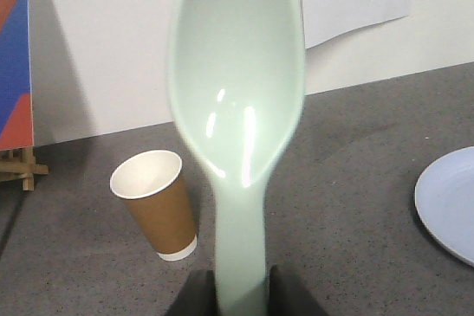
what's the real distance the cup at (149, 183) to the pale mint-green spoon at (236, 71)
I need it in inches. 17.7
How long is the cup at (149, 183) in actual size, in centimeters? 14.5
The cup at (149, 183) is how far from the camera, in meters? 0.565
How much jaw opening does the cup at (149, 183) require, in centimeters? 7.3
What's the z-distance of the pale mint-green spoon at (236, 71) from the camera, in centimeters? 13.2
